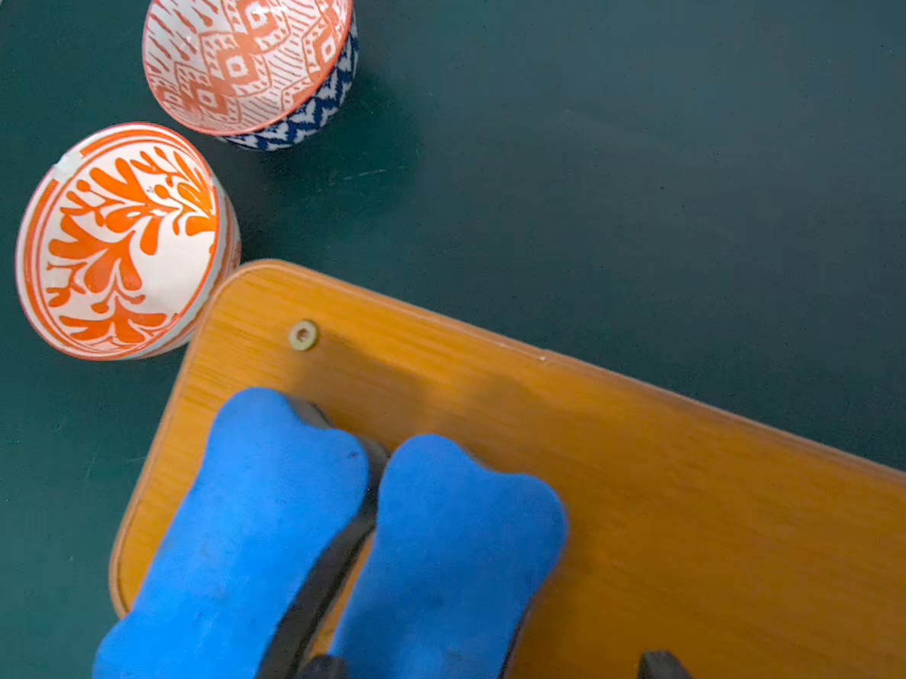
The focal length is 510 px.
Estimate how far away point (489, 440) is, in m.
0.120
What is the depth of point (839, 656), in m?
0.102
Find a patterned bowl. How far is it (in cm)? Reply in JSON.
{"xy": [130, 232], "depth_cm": 29.1}
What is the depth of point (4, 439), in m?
0.320
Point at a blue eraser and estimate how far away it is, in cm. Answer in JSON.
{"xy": [472, 528], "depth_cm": 9.7}
